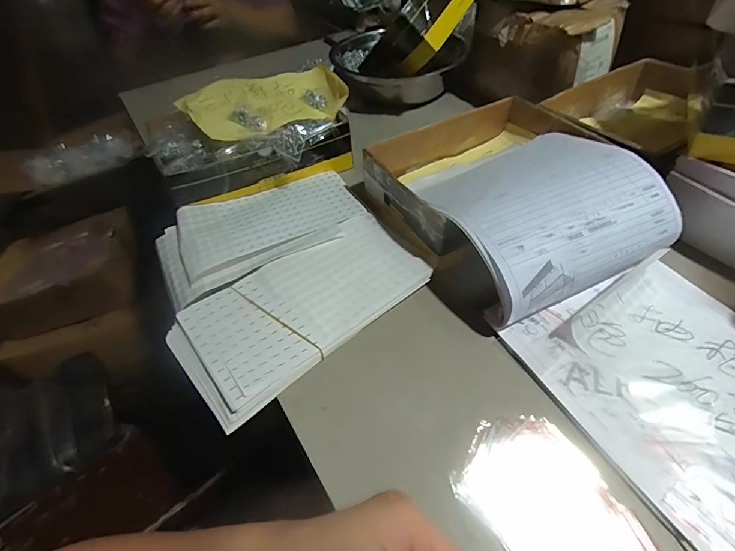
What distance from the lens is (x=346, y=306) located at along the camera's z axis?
1.325 feet

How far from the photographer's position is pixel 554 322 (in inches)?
15.15

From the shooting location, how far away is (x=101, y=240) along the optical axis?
3.290ft

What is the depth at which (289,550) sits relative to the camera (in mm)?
227

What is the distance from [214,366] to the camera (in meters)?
0.37

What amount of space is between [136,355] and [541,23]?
1.10 metres

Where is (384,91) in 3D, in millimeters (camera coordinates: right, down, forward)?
(29, -318, 690)

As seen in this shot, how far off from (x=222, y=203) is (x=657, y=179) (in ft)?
1.68

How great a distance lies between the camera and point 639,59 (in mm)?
631

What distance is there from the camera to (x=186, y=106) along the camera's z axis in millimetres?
553

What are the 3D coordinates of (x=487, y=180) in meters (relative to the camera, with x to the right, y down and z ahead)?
(0.135, -0.106, 0.446)

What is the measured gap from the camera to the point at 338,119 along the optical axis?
558 mm

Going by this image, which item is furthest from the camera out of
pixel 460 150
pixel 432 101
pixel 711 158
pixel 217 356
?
pixel 432 101

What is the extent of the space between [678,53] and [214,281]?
0.75 meters

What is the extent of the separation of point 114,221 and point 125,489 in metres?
0.70

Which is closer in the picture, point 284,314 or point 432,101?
point 284,314

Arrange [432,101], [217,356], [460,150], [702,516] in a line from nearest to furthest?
[702,516], [217,356], [460,150], [432,101]

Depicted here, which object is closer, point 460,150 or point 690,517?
point 690,517

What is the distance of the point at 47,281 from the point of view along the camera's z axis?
965 millimetres

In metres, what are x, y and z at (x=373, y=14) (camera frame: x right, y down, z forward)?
(0.019, -0.797, 1.215)

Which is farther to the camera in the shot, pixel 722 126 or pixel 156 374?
pixel 156 374

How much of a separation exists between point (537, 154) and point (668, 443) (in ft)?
1.05

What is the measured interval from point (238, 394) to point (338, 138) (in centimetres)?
36.4
